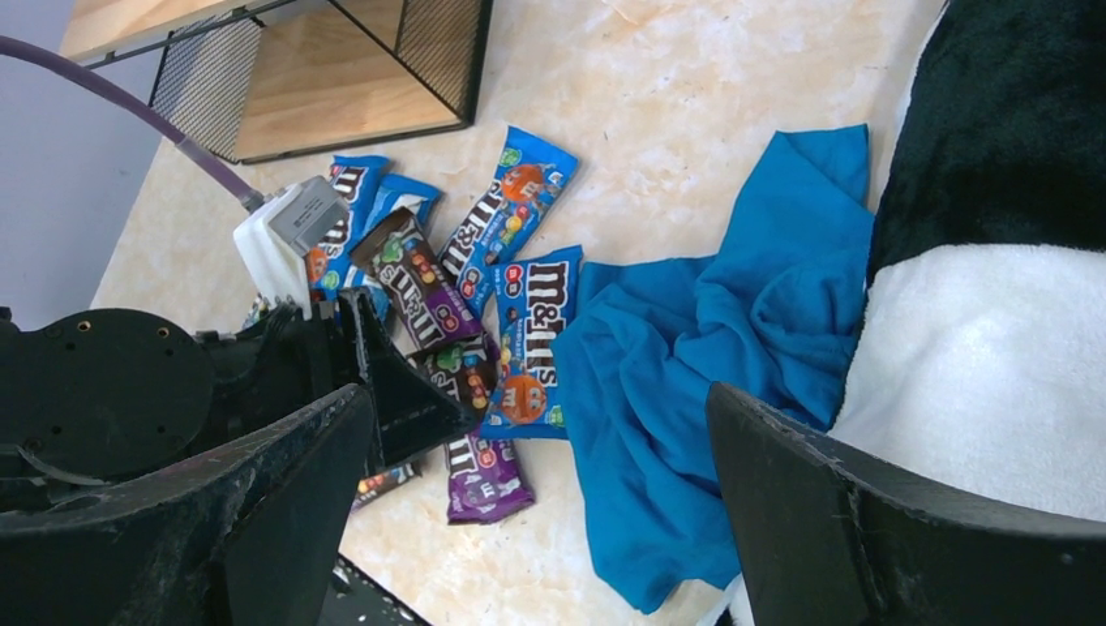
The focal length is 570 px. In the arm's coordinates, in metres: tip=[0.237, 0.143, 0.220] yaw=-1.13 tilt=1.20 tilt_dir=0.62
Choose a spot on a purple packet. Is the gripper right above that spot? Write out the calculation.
Purple packet: pixel (393, 254)
Going straight down, the gripper lands at: (671, 436)
Gap right in the picture ≈ -0.207 m
Gap up in the picture ≈ 0.143 m
Picture right, in the arm's axes = (cos(yaw), sin(yaw)) = (cos(-1.13), sin(-1.13)) = (0.427, -0.904)
Picture up, in the arm's axes = (-sin(yaw), cos(yaw)) = (0.904, 0.427)
Move = gap right · picture right + gap up · picture up = -0.207 · (0.427, -0.904) + 0.143 · (0.904, 0.427) = (0.041, 0.248) m
Target = tip + move = (0.237, 0.143) + (0.041, 0.248) = (0.278, 0.391) m
Distance to move = √(0.041² + 0.248²) = 0.251 m
Lined up (within 0.02 m)? 0.251 ≥ 0.02, so no
